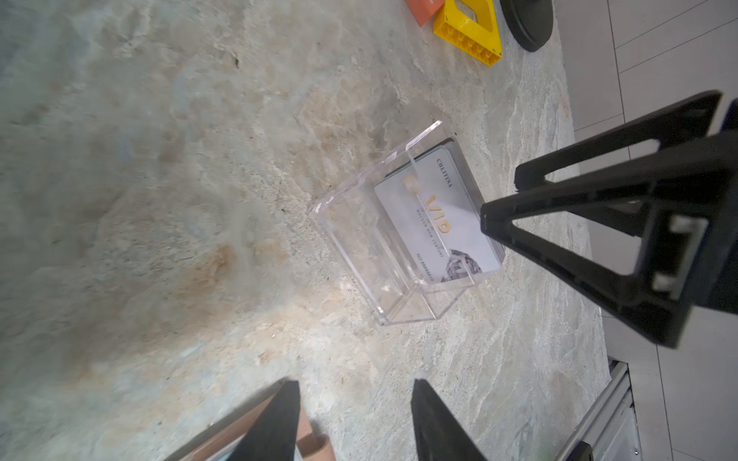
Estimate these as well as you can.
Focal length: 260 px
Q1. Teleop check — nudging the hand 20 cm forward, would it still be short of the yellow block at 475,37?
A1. Yes

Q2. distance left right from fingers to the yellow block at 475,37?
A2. Looks like 12.2 cm right.

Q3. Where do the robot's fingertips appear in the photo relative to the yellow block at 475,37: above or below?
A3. In the photo, the robot's fingertips are below the yellow block at 475,37.

